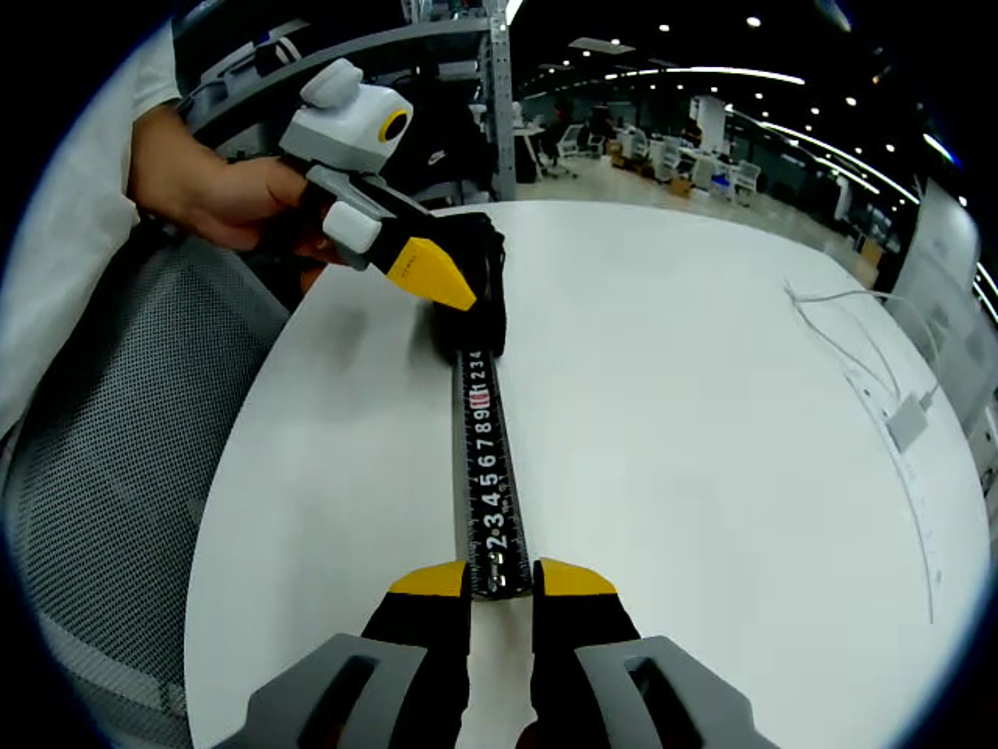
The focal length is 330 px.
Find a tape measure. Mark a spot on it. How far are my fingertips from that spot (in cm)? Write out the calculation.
Where the fingertips would meet: pixel (511, 548), depth ≈ 12.5 cm
Tape measure: pixel (496, 545), depth ≈ 11.3 cm
Ahead = object depth − fingertip depth = 11.3 − 12.5 = -1.2 cm
Right of the fingertips ≈ -0.6 cm
Down from the fingertips ≈ -0.8 cm
Distance = √(ahead² + right² + down²) = √((-1.2)² + (-0.6)² + (-0.8)²) = 1.6 cm
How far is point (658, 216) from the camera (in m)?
0.444
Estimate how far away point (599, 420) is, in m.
0.184
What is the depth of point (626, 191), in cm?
264.6
